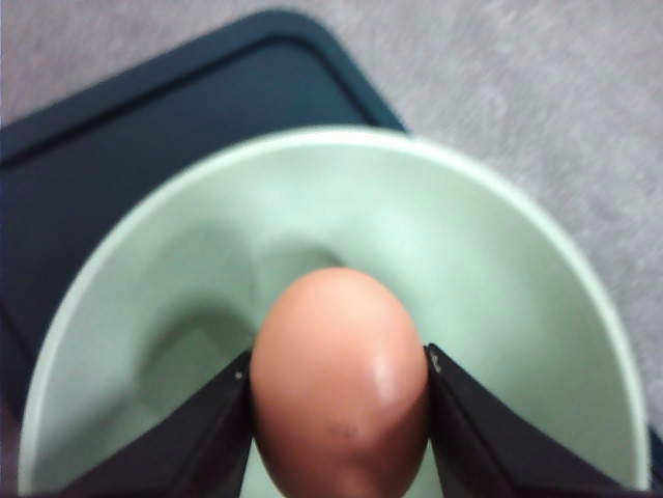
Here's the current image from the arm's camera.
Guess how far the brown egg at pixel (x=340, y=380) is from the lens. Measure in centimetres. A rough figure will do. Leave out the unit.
10
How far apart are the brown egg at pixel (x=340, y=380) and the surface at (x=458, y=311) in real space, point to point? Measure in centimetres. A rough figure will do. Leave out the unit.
7
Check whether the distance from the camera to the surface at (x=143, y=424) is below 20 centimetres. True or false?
True.
